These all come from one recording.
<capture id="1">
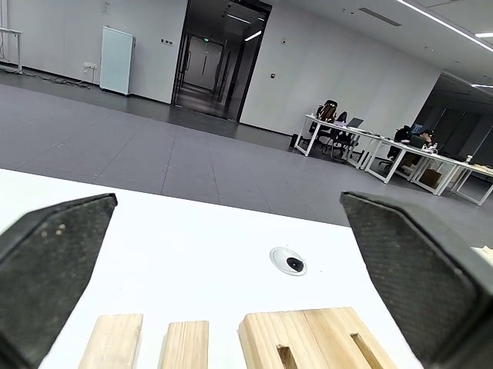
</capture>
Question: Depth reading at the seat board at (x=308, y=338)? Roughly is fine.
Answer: 23 centimetres

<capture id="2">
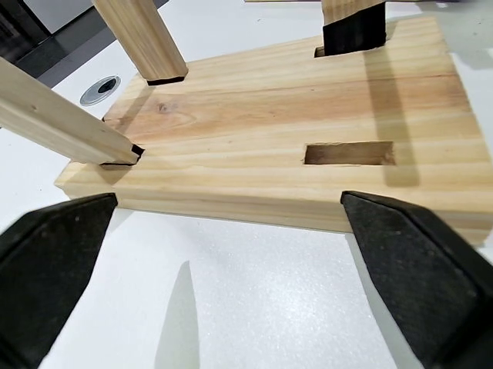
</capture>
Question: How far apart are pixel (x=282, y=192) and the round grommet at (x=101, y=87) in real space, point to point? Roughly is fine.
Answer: 33 centimetres

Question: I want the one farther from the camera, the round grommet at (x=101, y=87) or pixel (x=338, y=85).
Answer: the round grommet at (x=101, y=87)

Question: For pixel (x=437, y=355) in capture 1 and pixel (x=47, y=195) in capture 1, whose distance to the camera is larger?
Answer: pixel (x=47, y=195) in capture 1

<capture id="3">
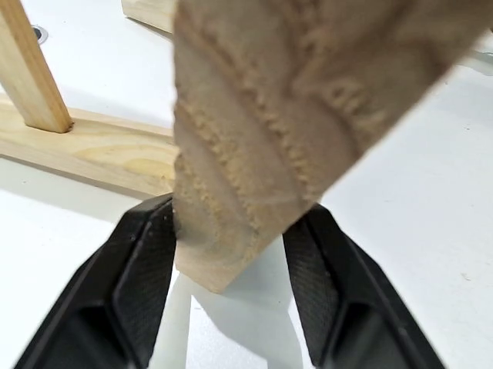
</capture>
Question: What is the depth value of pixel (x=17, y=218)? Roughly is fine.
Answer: 13 centimetres

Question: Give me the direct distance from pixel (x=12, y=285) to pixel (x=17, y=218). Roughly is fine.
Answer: 4 centimetres

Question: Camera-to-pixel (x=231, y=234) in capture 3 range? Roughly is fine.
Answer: 7 centimetres

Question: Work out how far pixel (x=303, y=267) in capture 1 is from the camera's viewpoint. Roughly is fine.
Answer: 37 centimetres

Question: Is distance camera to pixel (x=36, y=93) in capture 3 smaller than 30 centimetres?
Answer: yes

